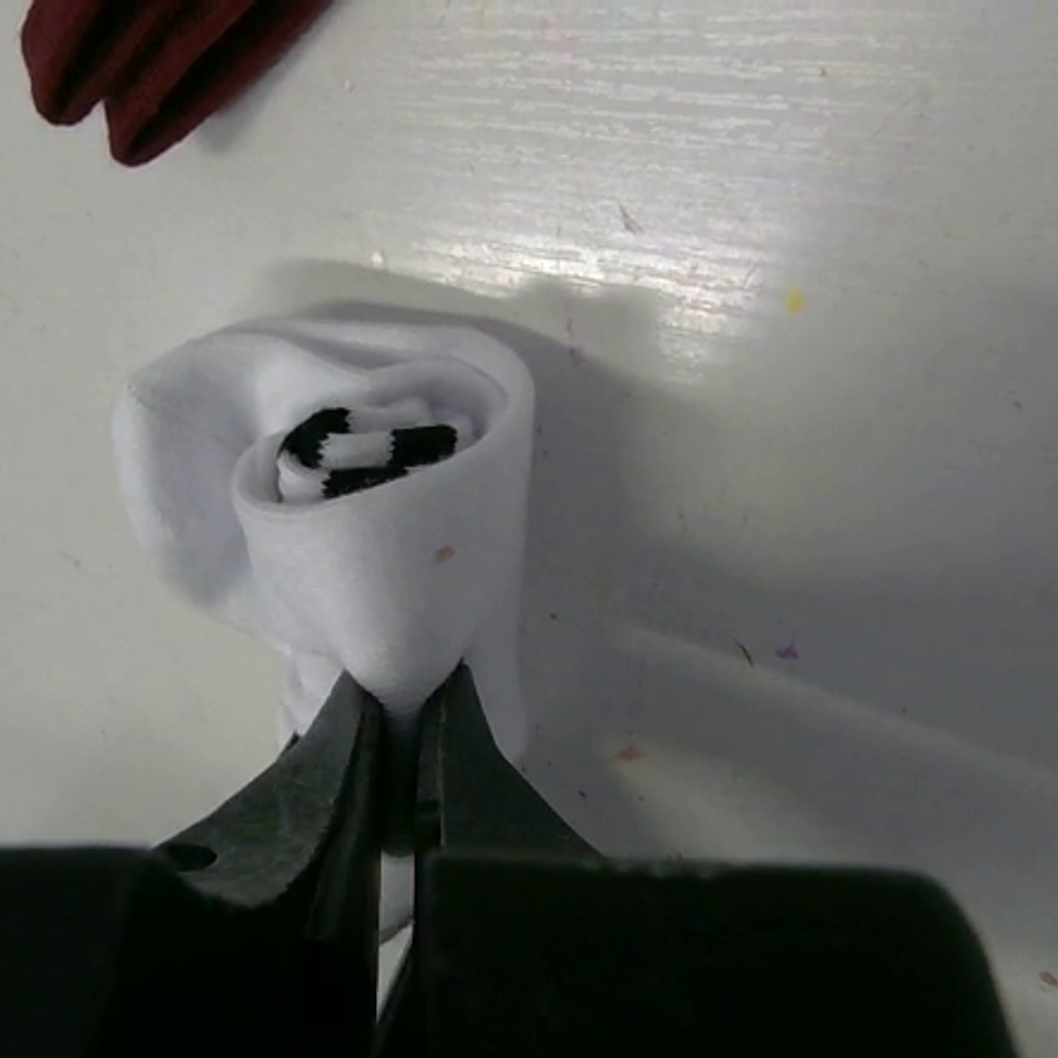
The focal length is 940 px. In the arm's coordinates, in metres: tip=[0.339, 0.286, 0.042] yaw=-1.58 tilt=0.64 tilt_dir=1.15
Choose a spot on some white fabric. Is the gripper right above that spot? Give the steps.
White fabric: pixel (387, 584)
Going straight down, the gripper lands at: (507, 592)
Offset right in the image ≈ 0.003 m
Offset up in the image ≈ 0.026 m
Image right, in the arm's axes = (cos(yaw), sin(yaw)) = (cos(-1.58), sin(-1.58)) = (-0.009, -1.000)
Image up, in the arm's axes = (-sin(yaw), cos(yaw)) = (1.000, -0.009)
Move = offset right × image right + offset up × image up = 0.003 × (-0.009, -1.000) + 0.026 × (1.000, -0.009) = (0.026, -0.003) m
Target = tip + move = (0.339, 0.286) + (0.026, -0.003) = (0.365, 0.283) m
Distance to move = √(0.026² + (-0.003)²) = 0.026 m
Lined up (within 0.02 m)? 0.026 ≥ 0.02, so no
